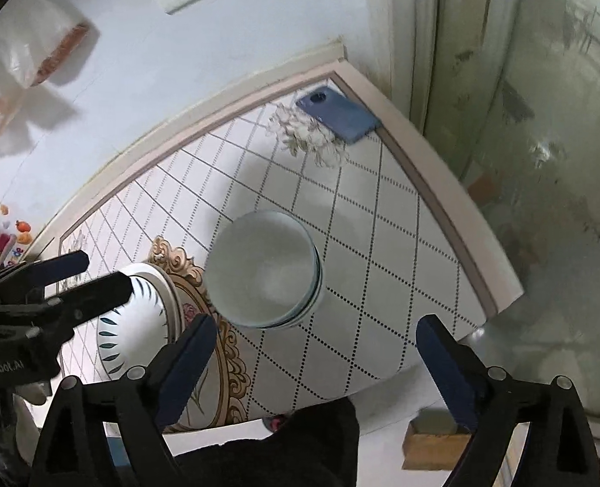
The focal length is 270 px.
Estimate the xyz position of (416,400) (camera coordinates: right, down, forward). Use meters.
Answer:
(0.424, 0.592, 0.819)

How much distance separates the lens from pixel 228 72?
17.48 inches

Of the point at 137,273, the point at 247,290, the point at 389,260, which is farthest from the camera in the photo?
the point at 137,273

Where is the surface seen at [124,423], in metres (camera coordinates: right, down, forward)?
(-0.046, 0.046, 0.046)

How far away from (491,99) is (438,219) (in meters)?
0.228

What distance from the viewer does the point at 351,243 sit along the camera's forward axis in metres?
0.329

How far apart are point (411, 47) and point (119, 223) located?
651 mm

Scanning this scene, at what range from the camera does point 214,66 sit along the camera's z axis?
1.378ft

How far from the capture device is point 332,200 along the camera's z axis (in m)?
0.356

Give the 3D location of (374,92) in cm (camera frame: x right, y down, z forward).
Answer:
(12.8, -26.8, 41.2)

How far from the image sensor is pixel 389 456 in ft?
2.521

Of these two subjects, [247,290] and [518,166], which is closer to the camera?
[247,290]

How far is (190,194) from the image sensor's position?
0.433m

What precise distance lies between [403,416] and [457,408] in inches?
39.91

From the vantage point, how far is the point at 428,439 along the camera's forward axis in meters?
0.627

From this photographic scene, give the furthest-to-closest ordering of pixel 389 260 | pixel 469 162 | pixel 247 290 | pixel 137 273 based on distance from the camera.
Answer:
pixel 469 162, pixel 137 273, pixel 389 260, pixel 247 290

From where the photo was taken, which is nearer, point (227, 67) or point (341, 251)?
point (341, 251)

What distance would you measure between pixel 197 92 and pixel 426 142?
17.31 inches

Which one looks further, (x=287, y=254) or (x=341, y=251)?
(x=341, y=251)

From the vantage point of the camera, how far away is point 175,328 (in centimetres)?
30.9

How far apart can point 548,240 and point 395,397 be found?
0.805 metres

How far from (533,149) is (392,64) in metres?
0.285

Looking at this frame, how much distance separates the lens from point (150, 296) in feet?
1.140
